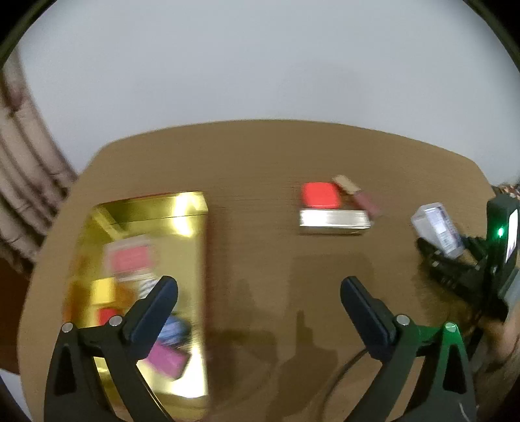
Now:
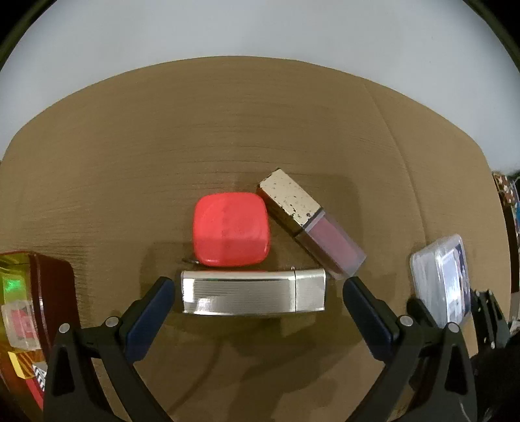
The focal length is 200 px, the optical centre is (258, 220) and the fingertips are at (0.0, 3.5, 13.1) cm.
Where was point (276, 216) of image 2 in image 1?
[340, 190]
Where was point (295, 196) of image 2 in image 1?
[348, 184]
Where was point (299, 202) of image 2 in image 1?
[350, 186]
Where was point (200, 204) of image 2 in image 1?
[306, 185]
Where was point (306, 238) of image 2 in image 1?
[355, 199]
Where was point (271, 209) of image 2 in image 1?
[338, 188]
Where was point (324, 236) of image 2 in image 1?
[363, 200]
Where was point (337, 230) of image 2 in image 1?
[368, 198]
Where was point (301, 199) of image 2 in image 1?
[351, 185]
